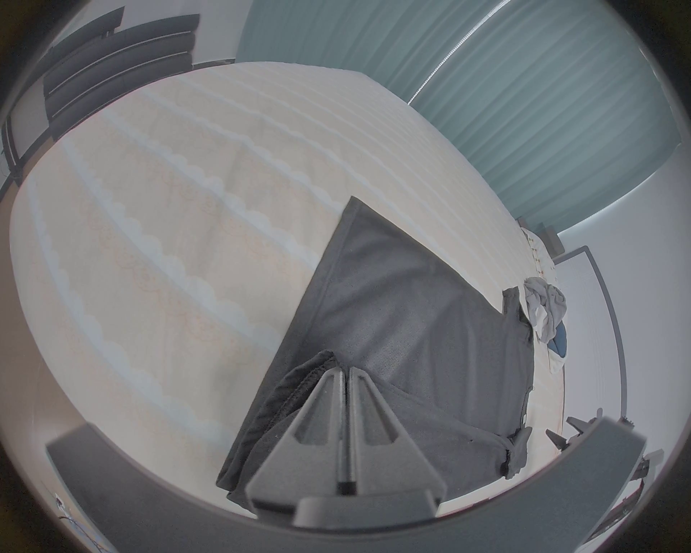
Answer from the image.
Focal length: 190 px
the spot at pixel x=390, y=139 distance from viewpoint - 37.2 cm
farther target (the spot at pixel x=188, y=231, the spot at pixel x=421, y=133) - the spot at pixel x=421, y=133
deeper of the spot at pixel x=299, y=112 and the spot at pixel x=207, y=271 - the spot at pixel x=299, y=112
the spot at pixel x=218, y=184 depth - 14.6 cm
